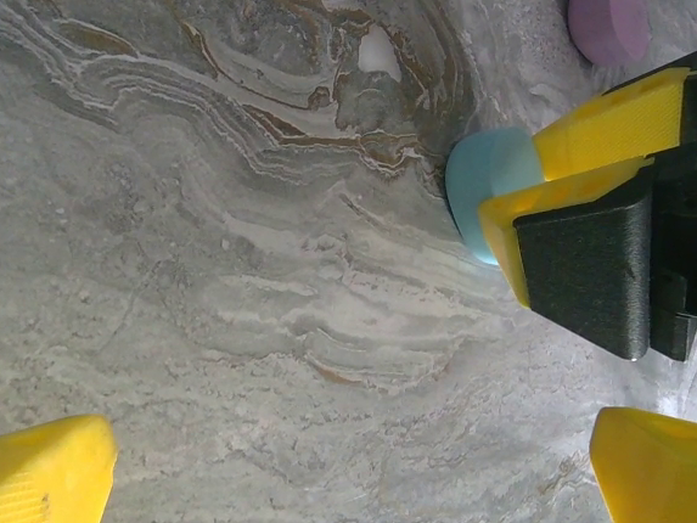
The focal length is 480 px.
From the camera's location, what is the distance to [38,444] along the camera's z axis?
77 millimetres

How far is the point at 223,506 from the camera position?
135 mm

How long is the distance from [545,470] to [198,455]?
22.0cm

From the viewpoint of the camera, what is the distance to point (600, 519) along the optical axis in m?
0.333

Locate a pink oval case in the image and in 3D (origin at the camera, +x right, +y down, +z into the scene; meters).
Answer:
(608, 15), at (0.135, -0.128, 0.246)

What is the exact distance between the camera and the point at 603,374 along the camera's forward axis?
32.5cm

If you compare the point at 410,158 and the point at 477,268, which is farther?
the point at 477,268

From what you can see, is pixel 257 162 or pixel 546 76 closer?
pixel 257 162

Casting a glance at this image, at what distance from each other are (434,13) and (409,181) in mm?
69

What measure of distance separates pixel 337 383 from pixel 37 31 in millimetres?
127

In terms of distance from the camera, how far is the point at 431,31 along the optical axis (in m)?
0.187

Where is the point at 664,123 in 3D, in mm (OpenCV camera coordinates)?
(110, -48, 165)

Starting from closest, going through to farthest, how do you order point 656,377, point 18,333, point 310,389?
point 18,333 < point 310,389 < point 656,377

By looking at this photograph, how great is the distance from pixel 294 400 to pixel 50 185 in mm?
91

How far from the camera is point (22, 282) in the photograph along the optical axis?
10.0cm

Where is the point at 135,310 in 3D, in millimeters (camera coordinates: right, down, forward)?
(-52, 12, 116)

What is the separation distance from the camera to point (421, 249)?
188 millimetres

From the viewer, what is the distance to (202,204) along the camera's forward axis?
127mm
